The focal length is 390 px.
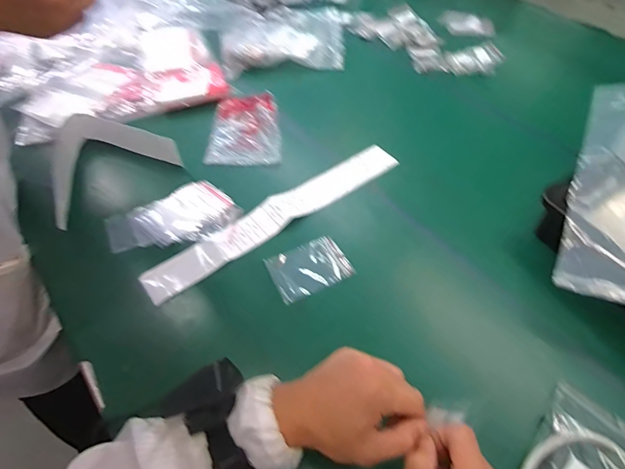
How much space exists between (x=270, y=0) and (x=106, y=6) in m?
0.400

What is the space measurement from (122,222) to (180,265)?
13.1cm

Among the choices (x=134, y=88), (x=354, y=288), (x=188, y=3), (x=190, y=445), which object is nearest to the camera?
(x=190, y=445)

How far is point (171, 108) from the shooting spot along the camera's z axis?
29.58 inches

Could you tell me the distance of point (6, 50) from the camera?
82.4 cm

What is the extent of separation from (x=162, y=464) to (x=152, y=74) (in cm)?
71.0

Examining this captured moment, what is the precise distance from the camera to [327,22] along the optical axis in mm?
877

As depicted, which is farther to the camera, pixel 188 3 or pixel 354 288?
pixel 188 3

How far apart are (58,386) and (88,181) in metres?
0.367

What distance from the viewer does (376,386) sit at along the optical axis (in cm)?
31.2

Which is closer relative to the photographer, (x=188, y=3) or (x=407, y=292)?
(x=407, y=292)

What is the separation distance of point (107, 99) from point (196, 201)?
0.328 meters

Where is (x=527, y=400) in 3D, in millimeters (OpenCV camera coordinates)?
(235, 181, 426)

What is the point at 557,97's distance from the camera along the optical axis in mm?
758

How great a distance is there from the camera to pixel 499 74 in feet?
2.708

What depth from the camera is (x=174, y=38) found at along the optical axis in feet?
2.608

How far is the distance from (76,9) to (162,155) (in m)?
0.332

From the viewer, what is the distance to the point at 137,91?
769mm

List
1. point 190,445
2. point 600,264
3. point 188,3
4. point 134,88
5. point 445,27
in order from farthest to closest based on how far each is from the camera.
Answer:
point 445,27
point 188,3
point 134,88
point 600,264
point 190,445

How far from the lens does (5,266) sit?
525 mm

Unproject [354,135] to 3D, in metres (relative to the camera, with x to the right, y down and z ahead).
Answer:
(0.089, -0.207, 0.821)

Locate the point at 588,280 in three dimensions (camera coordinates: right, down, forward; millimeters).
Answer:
(309, 51, 438)

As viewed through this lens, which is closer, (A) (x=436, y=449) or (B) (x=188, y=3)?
(A) (x=436, y=449)
